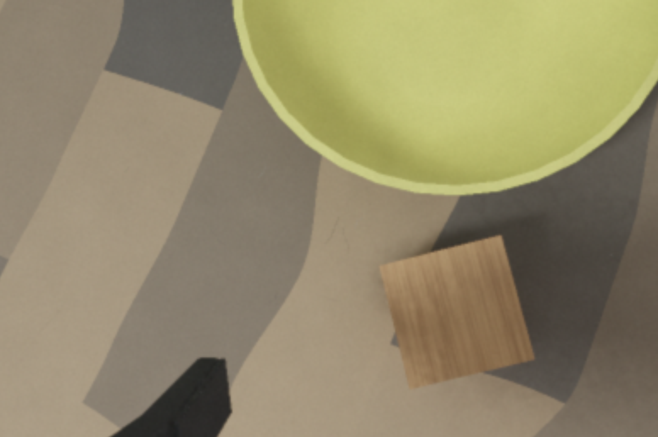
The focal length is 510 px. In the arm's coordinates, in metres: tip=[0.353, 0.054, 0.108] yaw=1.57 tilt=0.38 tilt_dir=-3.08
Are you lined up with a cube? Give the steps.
Cube: pixel (457, 312)
Going straight down, the gripper lands at: (450, 363)
Gap right in the image ≈ 0.002 m
Gap up in the image ≈ 0.015 m
Image right, in the arm's axes = (cos(yaw), sin(yaw)) = (cos(1.57), sin(1.57)) = (0.001, 1.000)
Image up, in the arm's axes = (-sin(yaw), cos(yaw)) = (-1.000, 0.001)
Move = gap right × image right + gap up × image up = 0.002 × (0.001, 1.000) + 0.015 × (-1.000, 0.001) = (-0.015, 0.002) m
New position = tip + move = (0.353, 0.054) + (-0.015, 0.002) = (0.338, 0.056) m
Distance to move = √((-0.015)² + 0.002²) = 0.015 m
Lined up (within 0.02 m)? 0.015 < 0.02, so yes
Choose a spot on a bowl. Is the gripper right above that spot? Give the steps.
Bowl: pixel (458, 4)
Going straight down, the gripper lands at: (450, 363)
Gap right in the image ≈ 0.007 m
Gap up in the image ≈ 0.136 m
Image right, in the arm's axes = (cos(yaw), sin(yaw)) = (cos(1.57), sin(1.57)) = (0.001, 1.000)
Image up, in the arm's axes = (-sin(yaw), cos(yaw)) = (-1.000, 0.001)
Move = gap right × image right + gap up × image up = 0.007 × (0.001, 1.000) + 0.136 × (-1.000, 0.001) = (-0.136, 0.007) m
New position = tip + move = (0.353, 0.054) + (-0.136, 0.007) = (0.217, 0.061) m
Distance to move = √((-0.136)² + 0.007²) = 0.136 m
Lined up (within 0.02 m)? 0.136 ≥ 0.02, so no
